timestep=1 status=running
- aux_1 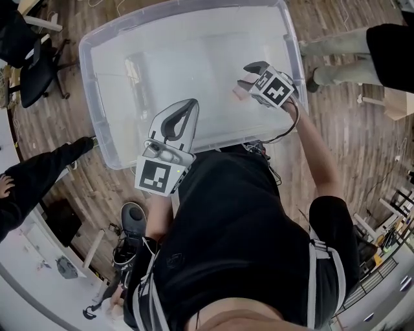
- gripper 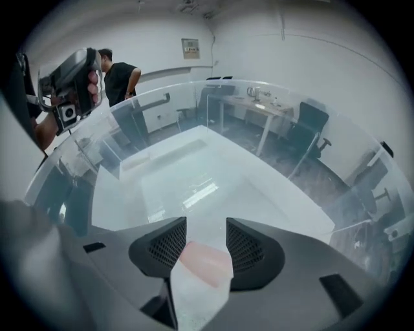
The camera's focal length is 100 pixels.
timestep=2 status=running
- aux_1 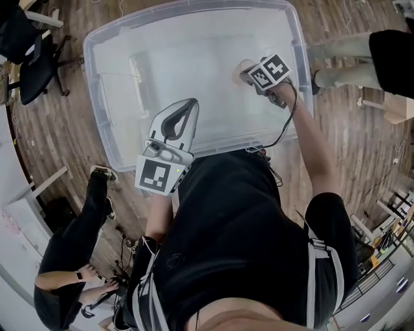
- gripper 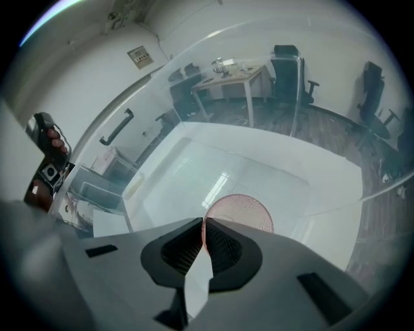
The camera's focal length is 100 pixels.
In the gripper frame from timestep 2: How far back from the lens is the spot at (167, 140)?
Around 542 mm.
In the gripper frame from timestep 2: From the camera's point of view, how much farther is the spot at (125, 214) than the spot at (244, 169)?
Around 105 mm.
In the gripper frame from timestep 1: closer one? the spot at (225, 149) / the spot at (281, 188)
The spot at (281, 188).
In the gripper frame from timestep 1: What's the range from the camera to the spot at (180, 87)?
Around 339 mm.
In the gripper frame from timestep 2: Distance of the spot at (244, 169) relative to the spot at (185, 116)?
Around 412 mm.
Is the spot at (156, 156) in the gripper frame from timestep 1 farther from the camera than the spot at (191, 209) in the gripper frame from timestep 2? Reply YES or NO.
YES.
